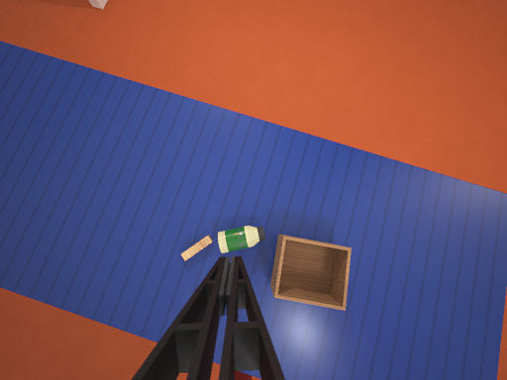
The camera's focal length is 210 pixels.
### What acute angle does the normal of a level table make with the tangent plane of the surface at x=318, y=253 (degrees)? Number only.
90

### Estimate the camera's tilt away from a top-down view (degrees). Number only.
9

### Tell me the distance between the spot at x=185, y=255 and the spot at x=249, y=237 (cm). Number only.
14.3

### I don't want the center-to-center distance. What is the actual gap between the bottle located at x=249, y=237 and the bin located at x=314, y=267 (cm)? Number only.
2.8

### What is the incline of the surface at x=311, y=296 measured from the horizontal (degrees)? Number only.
89

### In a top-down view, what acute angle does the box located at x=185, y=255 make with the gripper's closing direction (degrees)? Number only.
34

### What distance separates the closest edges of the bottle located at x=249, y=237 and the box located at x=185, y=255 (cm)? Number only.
1.8

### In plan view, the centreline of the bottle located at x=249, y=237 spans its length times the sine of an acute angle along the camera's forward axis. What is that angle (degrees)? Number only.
12

